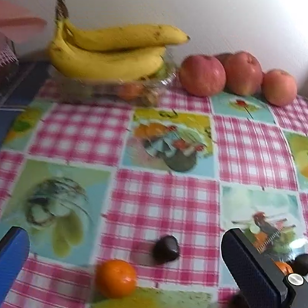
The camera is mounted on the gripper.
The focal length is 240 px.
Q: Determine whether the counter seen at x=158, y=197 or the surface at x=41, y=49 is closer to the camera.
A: the counter seen at x=158, y=197
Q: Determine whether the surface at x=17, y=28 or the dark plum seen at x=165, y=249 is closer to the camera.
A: the dark plum seen at x=165, y=249
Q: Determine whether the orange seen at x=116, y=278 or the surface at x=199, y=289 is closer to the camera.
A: the orange seen at x=116, y=278
